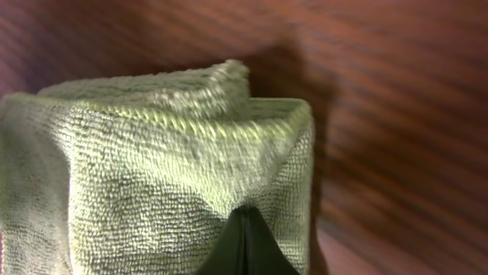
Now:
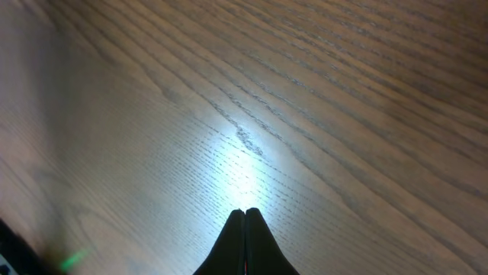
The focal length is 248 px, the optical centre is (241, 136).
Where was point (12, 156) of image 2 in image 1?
out of view
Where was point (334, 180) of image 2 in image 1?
out of view
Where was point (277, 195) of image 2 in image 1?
out of view
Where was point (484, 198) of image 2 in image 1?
out of view
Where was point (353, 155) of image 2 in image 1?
out of view
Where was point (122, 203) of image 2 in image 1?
out of view
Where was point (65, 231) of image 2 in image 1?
out of view
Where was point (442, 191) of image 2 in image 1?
out of view
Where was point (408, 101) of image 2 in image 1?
[445, 236]
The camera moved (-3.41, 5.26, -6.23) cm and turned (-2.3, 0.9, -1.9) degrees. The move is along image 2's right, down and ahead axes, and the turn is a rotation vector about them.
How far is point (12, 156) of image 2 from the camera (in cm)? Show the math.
Same point in image 1: out of view, so can't triangulate
Depth by eye: about 37.6 cm
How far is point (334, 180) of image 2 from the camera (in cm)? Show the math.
Same point in image 1: out of view, so can't triangulate
Depth by eye: about 17.4 cm
